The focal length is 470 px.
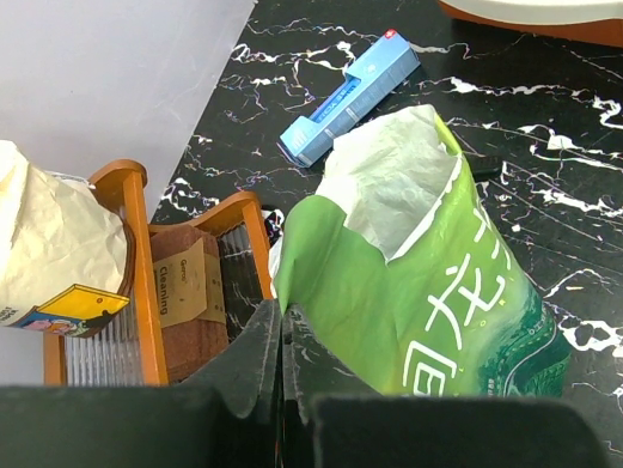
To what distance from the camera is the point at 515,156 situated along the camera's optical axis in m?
0.42

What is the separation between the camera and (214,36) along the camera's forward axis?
0.64 metres

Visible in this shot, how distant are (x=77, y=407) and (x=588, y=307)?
39.6 cm

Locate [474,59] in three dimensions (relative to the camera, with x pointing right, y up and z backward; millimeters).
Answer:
(158, 169, -467)

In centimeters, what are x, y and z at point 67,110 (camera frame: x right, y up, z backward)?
(-27.3, 13.8, -51.0)

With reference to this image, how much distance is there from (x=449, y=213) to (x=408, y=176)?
0.083 ft

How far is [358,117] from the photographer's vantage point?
505 millimetres

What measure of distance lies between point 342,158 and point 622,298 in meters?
0.25

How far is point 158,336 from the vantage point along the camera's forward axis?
0.35m

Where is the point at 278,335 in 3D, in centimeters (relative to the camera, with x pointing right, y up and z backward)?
(-0.8, -2.4, -11.1)

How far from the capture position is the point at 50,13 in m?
0.47

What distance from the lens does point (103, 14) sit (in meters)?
0.51

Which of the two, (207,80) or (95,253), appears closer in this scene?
(95,253)

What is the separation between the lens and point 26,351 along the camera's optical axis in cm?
52.9

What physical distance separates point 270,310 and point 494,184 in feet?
1.12

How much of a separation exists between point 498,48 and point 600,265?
226 millimetres

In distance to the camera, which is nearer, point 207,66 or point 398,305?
point 398,305

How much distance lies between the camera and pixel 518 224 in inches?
15.70

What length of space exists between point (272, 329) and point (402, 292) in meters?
0.10

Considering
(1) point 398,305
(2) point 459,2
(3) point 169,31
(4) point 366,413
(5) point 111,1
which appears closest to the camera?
(4) point 366,413

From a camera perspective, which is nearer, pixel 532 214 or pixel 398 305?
pixel 398 305

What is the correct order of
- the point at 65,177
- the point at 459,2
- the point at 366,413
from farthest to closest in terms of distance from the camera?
the point at 65,177 > the point at 459,2 > the point at 366,413

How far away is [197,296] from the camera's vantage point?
0.45 meters
